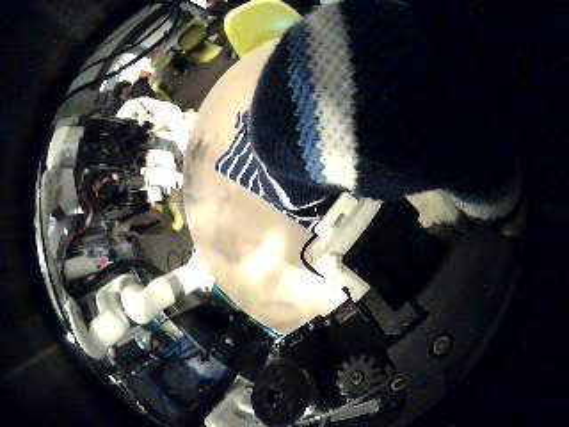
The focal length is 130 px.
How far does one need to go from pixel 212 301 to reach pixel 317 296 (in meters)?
0.463

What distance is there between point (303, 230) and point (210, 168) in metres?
0.271

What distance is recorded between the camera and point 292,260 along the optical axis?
0.258 metres

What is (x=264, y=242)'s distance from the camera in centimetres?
27.6

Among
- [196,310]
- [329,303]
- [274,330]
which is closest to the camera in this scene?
[329,303]

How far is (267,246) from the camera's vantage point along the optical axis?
27.4 centimetres

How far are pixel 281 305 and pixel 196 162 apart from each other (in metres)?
0.438

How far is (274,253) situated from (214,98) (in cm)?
45.1

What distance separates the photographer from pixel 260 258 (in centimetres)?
28.4

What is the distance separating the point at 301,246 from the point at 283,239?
0.037 m

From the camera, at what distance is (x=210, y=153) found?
307 mm

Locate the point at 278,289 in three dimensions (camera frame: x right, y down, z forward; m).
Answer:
(-0.004, 0.181, 0.278)

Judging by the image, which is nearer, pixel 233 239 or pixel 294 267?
pixel 294 267

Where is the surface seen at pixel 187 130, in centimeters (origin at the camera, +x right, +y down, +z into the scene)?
(-49.9, -42.6, 56.5)

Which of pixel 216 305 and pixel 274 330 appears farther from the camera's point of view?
pixel 216 305

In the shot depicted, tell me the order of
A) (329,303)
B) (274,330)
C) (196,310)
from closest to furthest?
(329,303), (274,330), (196,310)

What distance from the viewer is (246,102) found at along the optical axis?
254 millimetres

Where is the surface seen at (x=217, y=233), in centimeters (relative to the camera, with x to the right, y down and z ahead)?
(-16.0, 6.2, 32.3)

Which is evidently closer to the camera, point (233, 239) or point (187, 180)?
point (233, 239)

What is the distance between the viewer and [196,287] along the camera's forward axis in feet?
1.248

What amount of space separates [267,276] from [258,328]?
0.337 m

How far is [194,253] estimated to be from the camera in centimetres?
44.5

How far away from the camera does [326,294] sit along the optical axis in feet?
0.787
